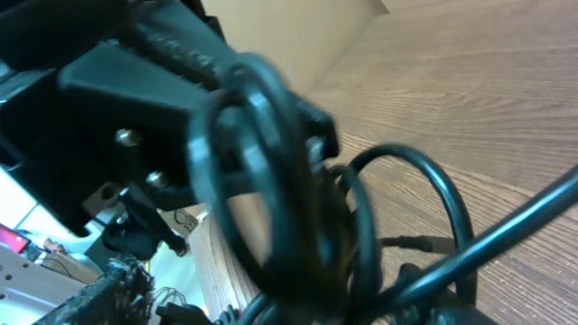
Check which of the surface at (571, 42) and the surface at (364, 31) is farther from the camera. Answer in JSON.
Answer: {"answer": "surface at (364, 31)"}
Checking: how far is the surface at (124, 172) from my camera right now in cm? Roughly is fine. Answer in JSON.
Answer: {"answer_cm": 13}
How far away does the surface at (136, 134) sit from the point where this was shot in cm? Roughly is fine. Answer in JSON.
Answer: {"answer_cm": 12}
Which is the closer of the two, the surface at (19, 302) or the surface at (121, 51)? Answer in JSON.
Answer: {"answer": "surface at (121, 51)"}
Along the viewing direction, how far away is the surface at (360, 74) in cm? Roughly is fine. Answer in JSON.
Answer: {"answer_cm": 88}
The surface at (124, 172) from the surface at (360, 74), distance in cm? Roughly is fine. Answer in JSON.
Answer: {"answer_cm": 81}
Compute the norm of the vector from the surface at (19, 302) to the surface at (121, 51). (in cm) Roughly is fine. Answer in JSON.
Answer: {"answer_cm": 37}
